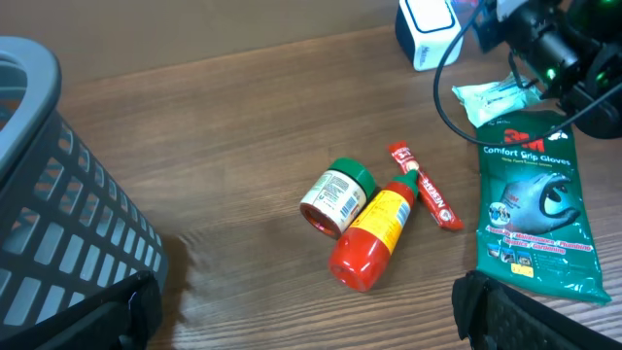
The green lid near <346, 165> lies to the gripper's right.
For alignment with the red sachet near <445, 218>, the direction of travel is right.
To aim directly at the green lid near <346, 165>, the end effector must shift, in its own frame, down.
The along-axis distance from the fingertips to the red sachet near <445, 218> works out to 26.8 centimetres.
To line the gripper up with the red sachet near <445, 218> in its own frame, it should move 17.2 centimetres right and 15.4 centimetres down.
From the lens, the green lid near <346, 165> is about 39.5 centimetres away.
